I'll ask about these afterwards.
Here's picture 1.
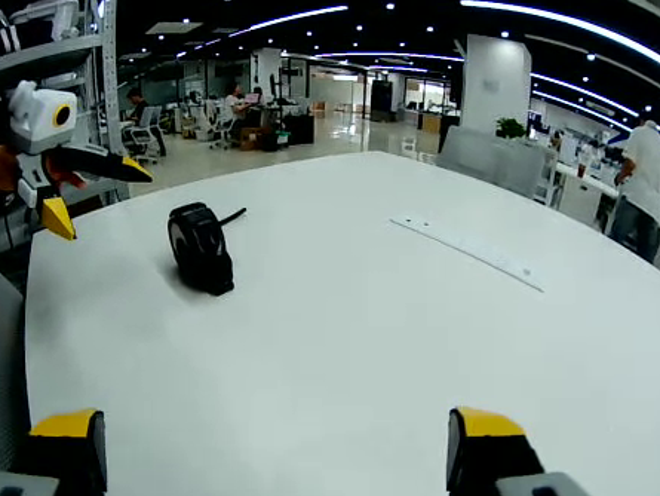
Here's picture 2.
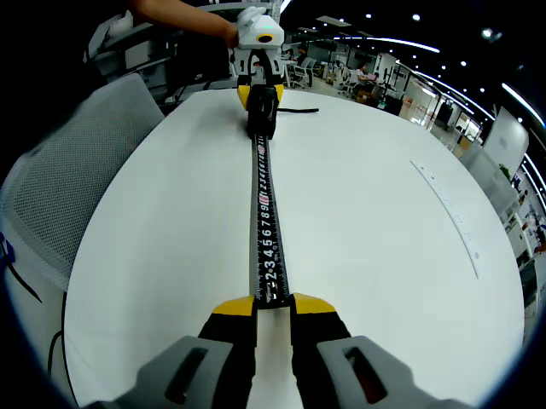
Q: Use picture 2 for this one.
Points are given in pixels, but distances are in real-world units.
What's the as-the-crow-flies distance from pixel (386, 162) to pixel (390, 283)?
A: 9.5in
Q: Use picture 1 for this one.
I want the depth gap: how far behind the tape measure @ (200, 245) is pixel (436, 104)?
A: 203.5in
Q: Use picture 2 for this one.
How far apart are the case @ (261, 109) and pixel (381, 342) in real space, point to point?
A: 12.6in
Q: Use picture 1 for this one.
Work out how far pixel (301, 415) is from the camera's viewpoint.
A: 8.2in
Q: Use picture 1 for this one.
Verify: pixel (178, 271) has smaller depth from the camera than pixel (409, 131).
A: Yes
